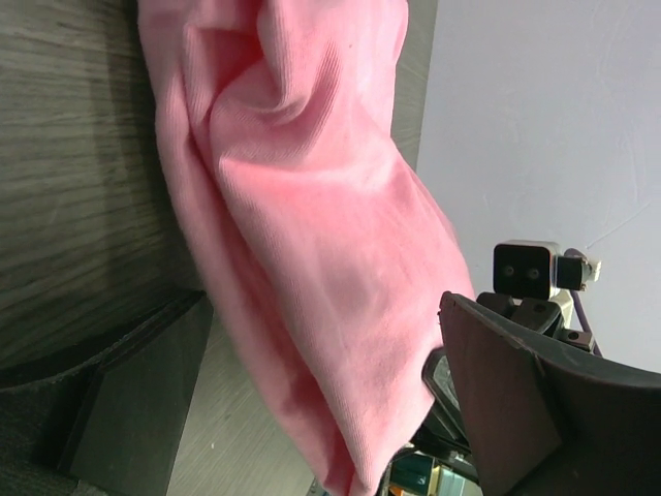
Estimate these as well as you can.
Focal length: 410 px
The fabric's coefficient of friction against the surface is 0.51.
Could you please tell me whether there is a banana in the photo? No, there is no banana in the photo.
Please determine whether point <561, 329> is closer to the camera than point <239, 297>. No.
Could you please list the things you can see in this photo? I can see a pink cloth, a grey wood-grain surface, dark gripper fingers, a pale plain surface and some black mechanical equipment.
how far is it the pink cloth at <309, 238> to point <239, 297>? 0.029 m.
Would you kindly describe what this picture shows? A close-up wrist-camera view shows a folded, wrinkled pink cloth near dark gripper fingers, with a grey wood-grain surface on one side and black mechanical parts on the other.
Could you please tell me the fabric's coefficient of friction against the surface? The fabric's coefficient of friction against the surface is 0.51.
